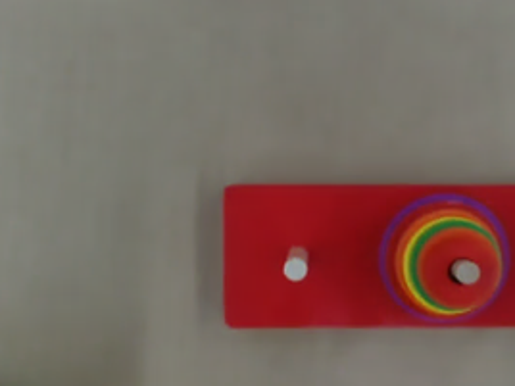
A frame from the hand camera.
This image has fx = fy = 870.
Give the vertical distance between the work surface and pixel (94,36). approx. 0.0 cm
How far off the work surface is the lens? approx. 36.3 cm
